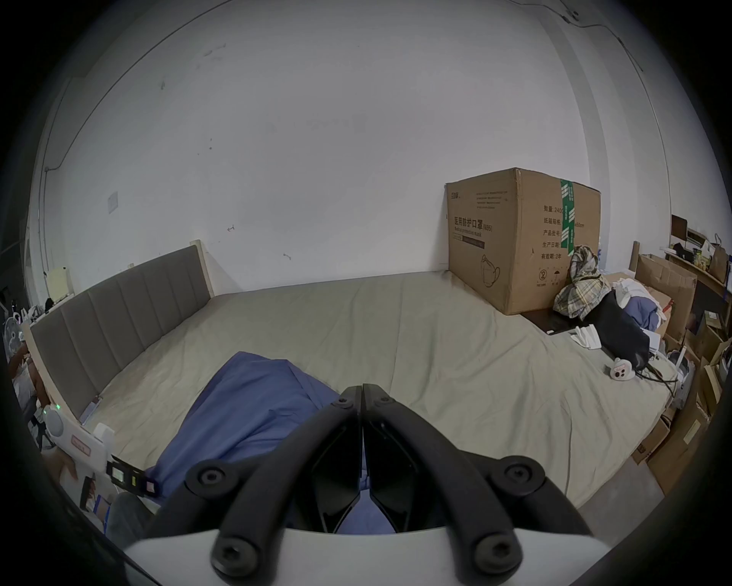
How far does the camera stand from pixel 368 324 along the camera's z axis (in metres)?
0.70

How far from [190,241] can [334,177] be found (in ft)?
3.33

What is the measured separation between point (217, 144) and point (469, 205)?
1427 millimetres

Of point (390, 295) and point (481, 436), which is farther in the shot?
point (390, 295)

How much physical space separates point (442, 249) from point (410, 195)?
1.170 ft

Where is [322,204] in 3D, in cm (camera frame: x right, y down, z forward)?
(-23.1, -47.3, 107.3)

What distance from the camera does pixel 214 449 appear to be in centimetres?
27.5

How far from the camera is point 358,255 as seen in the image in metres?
1.18

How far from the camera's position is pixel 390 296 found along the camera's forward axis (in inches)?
35.45

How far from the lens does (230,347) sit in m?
0.62

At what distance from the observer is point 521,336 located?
1.734ft

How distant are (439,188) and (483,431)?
1.13 meters

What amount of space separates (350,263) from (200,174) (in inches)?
43.56

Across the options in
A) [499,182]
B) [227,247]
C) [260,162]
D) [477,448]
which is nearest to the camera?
[477,448]

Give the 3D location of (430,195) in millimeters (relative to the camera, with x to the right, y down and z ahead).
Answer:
(352, -535, 1070)

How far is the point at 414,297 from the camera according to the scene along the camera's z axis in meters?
0.87

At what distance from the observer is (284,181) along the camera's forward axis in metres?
1.01

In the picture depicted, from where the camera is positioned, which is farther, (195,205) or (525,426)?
(195,205)

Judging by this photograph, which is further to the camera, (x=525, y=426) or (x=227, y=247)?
(x=227, y=247)

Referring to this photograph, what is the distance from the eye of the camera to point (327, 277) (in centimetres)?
121.8

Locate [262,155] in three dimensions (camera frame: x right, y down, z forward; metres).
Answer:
(-0.566, -0.756, 0.949)

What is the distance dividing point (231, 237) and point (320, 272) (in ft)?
1.95

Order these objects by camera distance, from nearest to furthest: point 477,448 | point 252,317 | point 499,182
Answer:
1. point 477,448
2. point 499,182
3. point 252,317
